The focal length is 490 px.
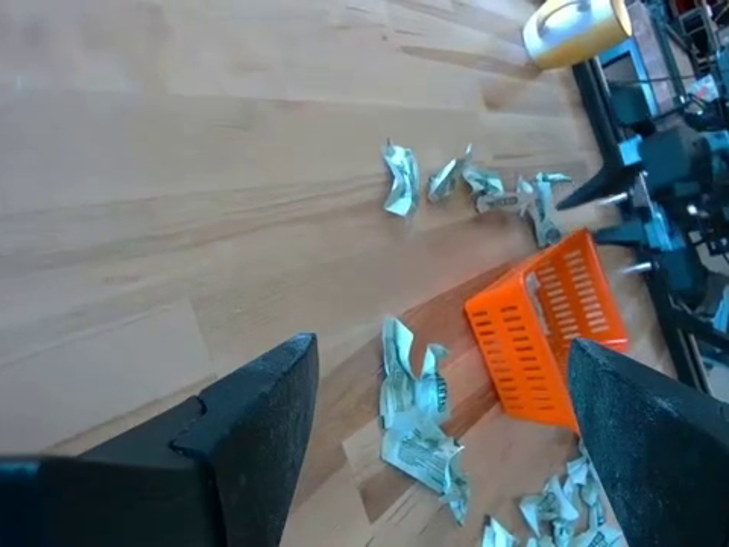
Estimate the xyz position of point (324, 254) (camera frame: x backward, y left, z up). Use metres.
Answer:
(-0.269, 0.021, 0.010)

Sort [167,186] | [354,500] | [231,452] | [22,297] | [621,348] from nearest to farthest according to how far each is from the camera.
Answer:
1. [231,452]
2. [22,297]
3. [167,186]
4. [354,500]
5. [621,348]

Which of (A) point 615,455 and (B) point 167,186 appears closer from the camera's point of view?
(A) point 615,455

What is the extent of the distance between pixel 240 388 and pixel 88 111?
173 mm

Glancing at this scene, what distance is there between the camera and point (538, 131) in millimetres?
532

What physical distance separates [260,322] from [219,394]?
0.508 feet

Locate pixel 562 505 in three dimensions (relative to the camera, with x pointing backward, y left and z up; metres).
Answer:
(-0.357, -0.150, -0.175)

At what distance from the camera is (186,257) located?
0.21 metres

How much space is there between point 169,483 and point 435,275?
11.36 inches

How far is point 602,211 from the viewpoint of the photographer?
0.62m

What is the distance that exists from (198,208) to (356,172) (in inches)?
4.31

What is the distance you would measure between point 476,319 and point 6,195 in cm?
26.3

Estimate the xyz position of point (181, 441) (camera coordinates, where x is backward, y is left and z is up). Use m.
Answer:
(-0.064, 0.023, -0.021)

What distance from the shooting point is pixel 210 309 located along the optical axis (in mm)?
216

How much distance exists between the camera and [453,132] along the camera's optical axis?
0.40 metres

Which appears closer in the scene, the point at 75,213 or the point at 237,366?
the point at 75,213

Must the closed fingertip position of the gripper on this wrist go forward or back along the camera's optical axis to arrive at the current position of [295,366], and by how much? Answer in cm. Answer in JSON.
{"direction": "back", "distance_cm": 1.8}

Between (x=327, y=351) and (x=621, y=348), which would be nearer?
(x=327, y=351)

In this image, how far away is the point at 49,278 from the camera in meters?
0.18

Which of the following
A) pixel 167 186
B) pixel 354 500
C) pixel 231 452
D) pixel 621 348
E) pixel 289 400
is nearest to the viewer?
pixel 231 452

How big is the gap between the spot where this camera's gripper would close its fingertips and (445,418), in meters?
0.21

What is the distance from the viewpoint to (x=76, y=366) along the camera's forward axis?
0.583 ft

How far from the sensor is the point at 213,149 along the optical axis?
23.8 centimetres

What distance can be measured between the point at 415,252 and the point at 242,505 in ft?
0.86

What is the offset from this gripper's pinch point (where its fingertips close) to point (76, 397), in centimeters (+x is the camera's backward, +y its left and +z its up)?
(-6.7, 11.7, -2.2)

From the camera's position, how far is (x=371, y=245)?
29.7 centimetres

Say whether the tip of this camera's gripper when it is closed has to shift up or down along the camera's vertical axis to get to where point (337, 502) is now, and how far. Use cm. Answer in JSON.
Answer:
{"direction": "down", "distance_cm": 8.8}
